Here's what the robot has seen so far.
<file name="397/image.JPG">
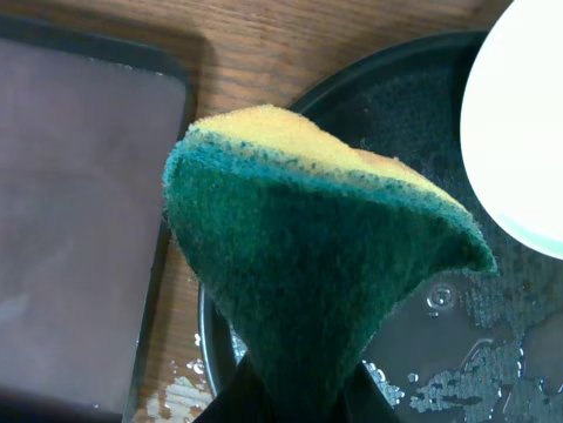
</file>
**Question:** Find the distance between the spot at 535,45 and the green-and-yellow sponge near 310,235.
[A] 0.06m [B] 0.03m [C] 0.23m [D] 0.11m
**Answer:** C

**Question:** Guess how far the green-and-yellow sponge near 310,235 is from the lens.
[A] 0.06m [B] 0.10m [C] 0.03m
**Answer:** A

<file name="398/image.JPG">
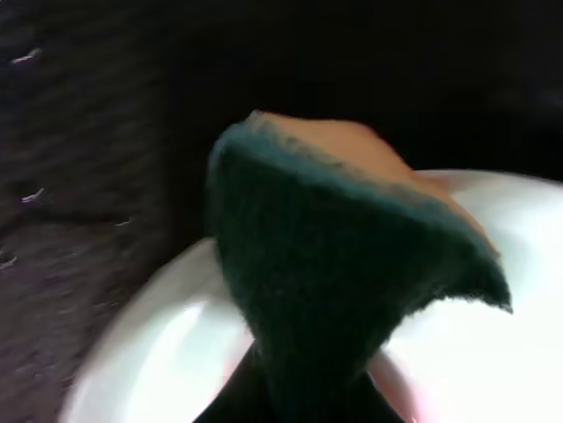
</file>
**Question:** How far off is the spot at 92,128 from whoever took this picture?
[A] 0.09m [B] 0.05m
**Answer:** A

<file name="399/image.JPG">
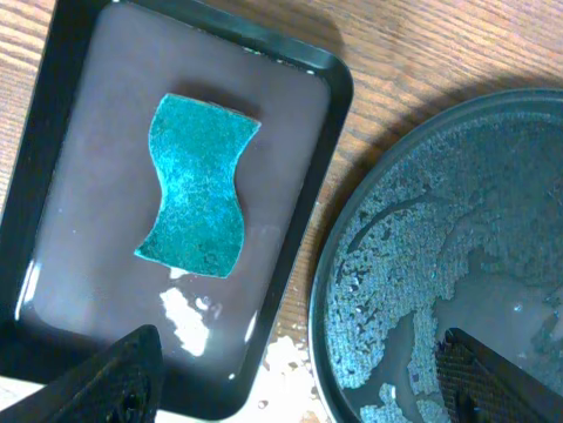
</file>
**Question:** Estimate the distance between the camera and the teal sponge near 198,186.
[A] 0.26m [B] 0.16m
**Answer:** A

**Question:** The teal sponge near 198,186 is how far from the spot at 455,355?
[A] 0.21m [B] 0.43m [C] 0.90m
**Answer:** A

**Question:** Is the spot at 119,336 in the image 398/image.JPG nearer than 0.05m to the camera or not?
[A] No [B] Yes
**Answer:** A

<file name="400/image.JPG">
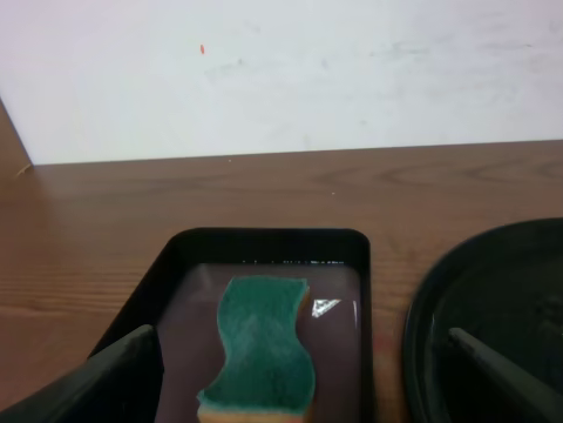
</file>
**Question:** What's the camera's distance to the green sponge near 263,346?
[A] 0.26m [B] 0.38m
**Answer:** A

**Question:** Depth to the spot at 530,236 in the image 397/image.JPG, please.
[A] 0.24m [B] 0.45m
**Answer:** A

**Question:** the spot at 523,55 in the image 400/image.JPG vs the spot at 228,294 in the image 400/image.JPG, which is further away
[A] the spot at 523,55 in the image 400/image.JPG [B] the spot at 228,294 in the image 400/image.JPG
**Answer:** A

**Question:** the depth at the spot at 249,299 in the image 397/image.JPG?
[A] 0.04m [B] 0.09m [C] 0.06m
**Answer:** C

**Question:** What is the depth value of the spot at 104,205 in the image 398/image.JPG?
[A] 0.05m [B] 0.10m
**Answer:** B

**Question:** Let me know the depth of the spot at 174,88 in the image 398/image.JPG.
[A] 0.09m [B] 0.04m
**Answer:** A

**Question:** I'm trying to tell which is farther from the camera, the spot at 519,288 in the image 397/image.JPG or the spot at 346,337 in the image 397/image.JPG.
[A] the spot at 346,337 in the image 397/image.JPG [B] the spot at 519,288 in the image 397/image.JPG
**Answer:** B

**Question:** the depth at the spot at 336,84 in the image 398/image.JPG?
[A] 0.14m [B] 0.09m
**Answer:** B

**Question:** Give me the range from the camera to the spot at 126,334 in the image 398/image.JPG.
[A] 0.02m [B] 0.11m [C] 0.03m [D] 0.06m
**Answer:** B

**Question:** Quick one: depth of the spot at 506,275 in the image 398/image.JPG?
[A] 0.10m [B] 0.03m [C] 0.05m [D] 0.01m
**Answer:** A

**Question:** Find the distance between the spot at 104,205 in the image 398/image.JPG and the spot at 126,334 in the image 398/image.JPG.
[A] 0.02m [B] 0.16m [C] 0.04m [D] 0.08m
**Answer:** C

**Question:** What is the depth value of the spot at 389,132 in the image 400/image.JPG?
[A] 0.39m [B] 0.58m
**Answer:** B

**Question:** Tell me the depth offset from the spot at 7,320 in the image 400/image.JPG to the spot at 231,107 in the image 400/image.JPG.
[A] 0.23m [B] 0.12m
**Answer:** A

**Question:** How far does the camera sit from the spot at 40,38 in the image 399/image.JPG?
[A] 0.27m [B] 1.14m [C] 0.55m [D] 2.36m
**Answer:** A

